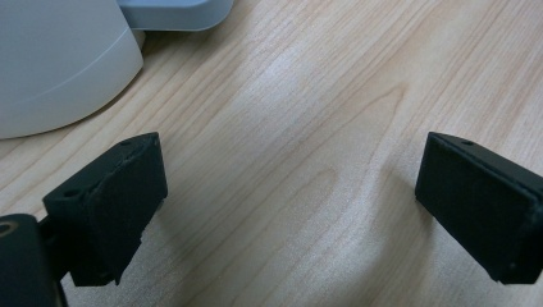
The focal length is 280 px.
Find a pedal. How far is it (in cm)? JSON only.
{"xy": [173, 14], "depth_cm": 9.5}
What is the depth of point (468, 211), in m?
0.07
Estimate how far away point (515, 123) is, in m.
0.11
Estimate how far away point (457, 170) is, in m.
0.07
